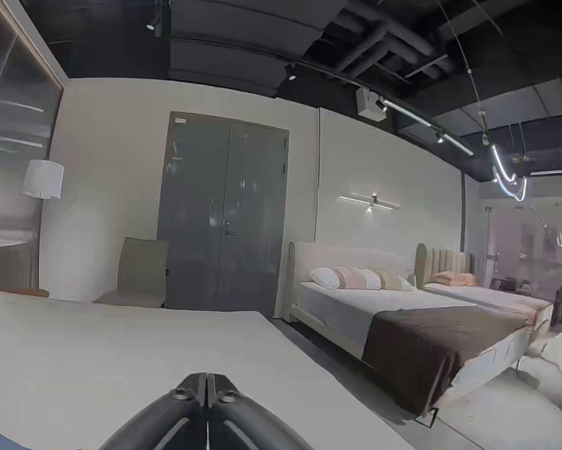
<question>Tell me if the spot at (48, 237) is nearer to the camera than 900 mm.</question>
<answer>no</answer>
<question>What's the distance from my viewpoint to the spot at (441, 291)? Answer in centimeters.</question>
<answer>349.9 cm</answer>
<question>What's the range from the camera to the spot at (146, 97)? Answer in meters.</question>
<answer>2.626 m</answer>
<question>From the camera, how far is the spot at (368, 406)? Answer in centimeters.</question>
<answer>135.7 cm</answer>
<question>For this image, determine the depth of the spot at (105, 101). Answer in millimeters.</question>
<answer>2433 mm</answer>
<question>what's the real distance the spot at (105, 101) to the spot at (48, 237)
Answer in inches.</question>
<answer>67.2 in</answer>
